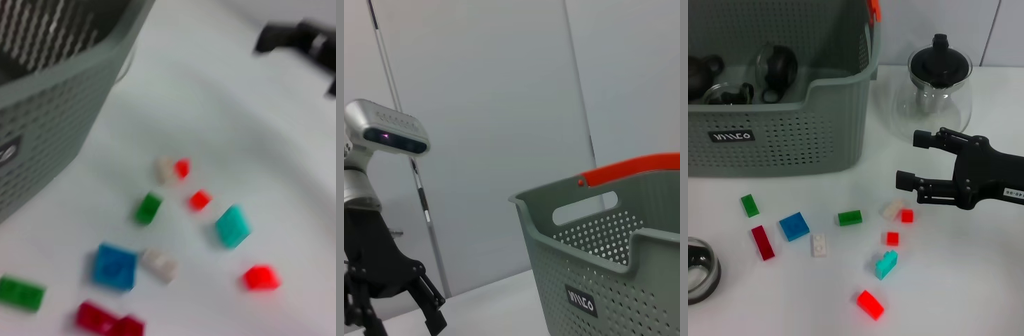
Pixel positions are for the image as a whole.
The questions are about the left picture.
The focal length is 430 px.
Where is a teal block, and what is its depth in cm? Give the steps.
Location: (232, 226)
Opposite edges: (221, 216), (244, 239)
Apparent size = √((244 - 221)² + (239 - 216)²) = 33 px
True size ≈ 3.1 cm
Depth = focal length × true size / apparent size = 430 × 3.1 / 33 = 40.4 cm
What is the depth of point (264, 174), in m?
0.53
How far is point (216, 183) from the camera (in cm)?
47.9
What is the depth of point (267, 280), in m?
0.39
